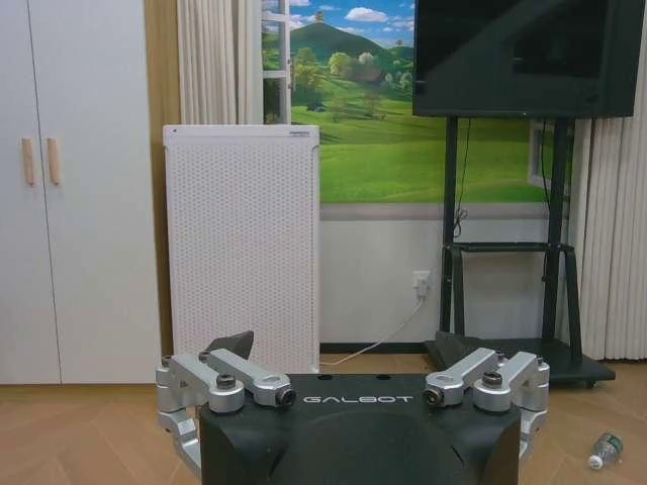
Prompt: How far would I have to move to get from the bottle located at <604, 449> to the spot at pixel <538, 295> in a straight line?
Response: Somewhere around 3.0 feet.

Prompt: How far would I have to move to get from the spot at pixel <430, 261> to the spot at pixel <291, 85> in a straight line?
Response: Somewhere around 3.5 feet.

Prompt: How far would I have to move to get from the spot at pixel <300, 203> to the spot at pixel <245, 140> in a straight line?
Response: Somewhere around 0.9 feet.

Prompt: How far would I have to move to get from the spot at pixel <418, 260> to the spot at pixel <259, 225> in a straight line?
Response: Somewhere around 2.9 feet.

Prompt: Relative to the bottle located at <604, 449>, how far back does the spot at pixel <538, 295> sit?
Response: The gap is 2.7 feet.

